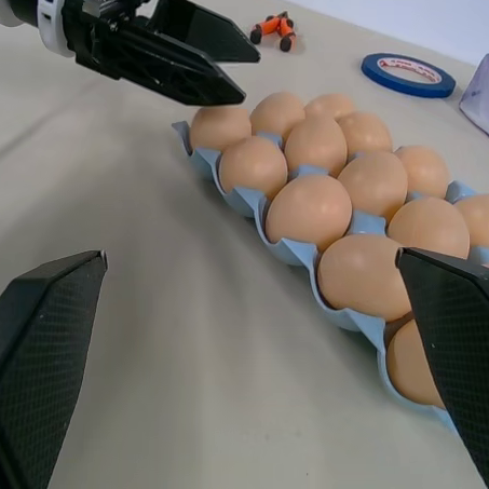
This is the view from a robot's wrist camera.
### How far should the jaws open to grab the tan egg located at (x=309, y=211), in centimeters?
4.2

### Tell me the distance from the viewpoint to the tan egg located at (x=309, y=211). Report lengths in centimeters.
21.9

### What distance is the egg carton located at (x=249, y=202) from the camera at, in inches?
9.2

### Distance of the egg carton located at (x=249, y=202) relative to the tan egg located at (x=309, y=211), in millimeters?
34

